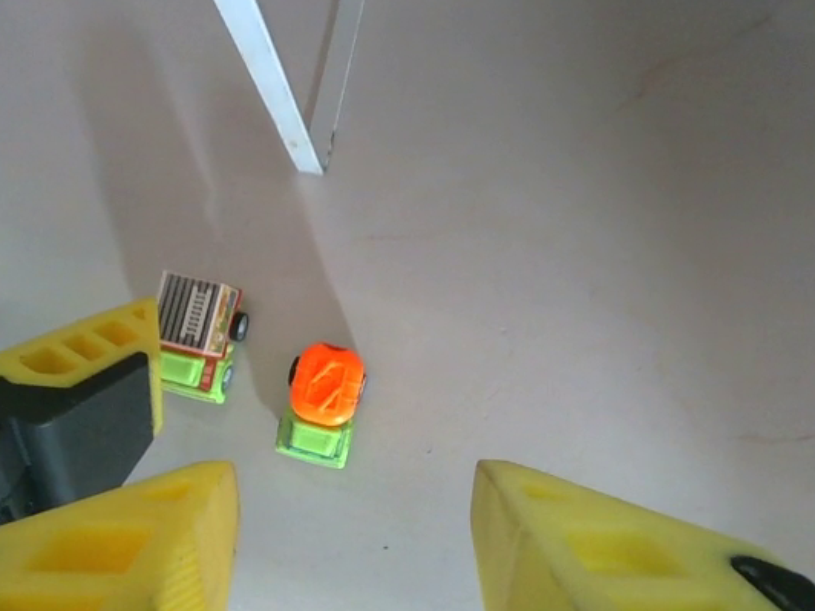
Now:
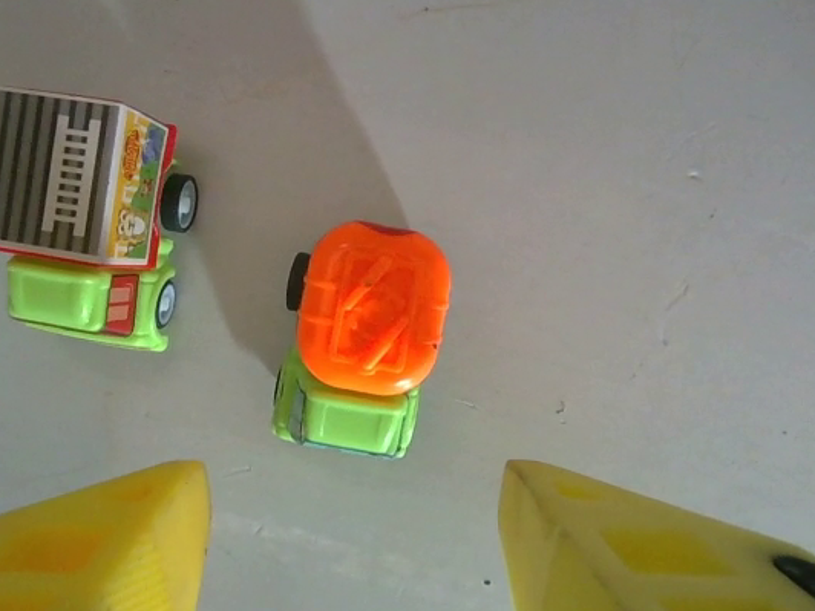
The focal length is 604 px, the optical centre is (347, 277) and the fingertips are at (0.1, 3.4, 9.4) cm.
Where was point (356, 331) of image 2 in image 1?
[316, 392]
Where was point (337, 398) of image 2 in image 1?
[307, 425]
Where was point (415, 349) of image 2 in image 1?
[343, 403]
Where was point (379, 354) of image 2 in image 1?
[326, 403]
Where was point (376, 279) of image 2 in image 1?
[327, 369]
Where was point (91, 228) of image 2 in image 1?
[202, 337]
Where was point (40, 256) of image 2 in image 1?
[175, 348]
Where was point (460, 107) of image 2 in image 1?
[385, 287]
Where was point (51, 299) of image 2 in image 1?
[176, 369]
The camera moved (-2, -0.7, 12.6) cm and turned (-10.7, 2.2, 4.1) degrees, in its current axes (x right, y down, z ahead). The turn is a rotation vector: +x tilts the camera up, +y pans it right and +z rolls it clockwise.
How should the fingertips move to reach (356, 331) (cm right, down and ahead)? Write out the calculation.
Same point in image 1: (316, 392)
Lens distortion: small
With the camera's turn undone = (316, 392) rotated by (10.7, -2.2, -4.1) degrees = (298, 281)
Shift in x = 298 - 356 = -58 px
Pixels from centre = 298 - 347 = -49 px
Depth = (focal length * move right - pixels from centre * move ahead) / shift = (604 * (-2) - (-49) * 12.6) / (-58) = (-1208 - (-617.4)) / (-58) = -590.6 / (-58) = 10.2 cm
Right of the camera = (x - centre x) * depth / focal length = (356 - 347) * 10.2 / 604 = 0.2 cm
Down from the camera = (y - centre y) * depth / focal length = (331 - 277) * 10.2 / 604 = 0.9 cm
Offset = (right, down, depth) - fingertips = (0.2, 0.9, 10.2) - (0.1, 3.4, 9.4) = (0.1, -2.5, 0.8) cm
Between the fingers? no
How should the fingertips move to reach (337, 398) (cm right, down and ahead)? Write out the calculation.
Same point in image 1: (307, 425)
Lens distortion: small
With the camera's turn undone = (307, 425) rotated by (10.7, -2.2, -4.1) degrees = (291, 313)
Shift in y = 313 - 398 = -85 px
Pixels from centre = 313 - 277 = 36 px
Depth = (focal length * move down - pixels from centre * move ahead) / shift = (604 * (-0.7) - 36 * 12.6) / (-85) = (-422.8 - 453.6) / (-85) = -876.4 / (-85) = 10.3 cm
Right of the camera = (x - centre x) * depth / focal length = (337 - 347) * 10.3 / 604 = -0.2 cm
Down from the camera = (y - centre y) * depth / focal length = (398 - 277) * 10.3 / 604 = 2.1 cm
Offset = (right, down, depth) - fingertips = (-0.2, 2.1, 10.3) - (0.1, 3.4, 9.4) = (-0.3, -1.3, 0.9) cm
Between the fingers? maybe
